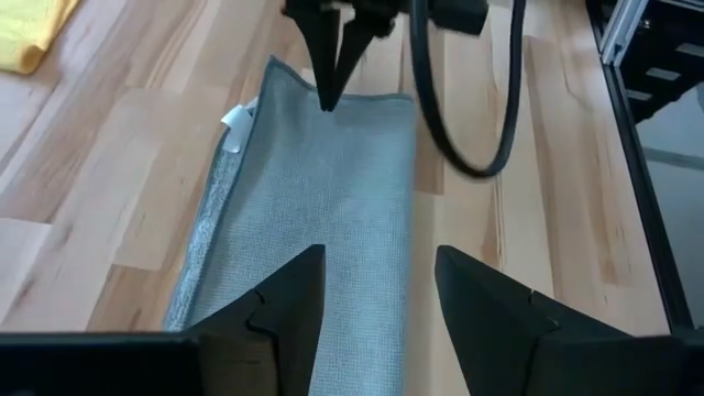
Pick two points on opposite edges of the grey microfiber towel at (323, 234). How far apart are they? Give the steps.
Physical size ≈ 15.3 cm
Edges: (202, 201), (409, 259)
Apparent size = √((409 - 202)² + (259 - 201)²) = 215 px
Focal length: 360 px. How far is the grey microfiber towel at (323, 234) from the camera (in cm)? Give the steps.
Distance from the camera = focal length · physical size / apparent size = 360 · 15.3 / 215 = 25.6 cm
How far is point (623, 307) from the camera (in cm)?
27.2
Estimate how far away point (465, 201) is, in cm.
28.8
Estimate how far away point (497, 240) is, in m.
0.278
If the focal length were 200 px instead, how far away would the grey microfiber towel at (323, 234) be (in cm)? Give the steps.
Distance from the camera = focal length · physical size / apparent size = 200 · 15.3 / 215 = 14.2 cm
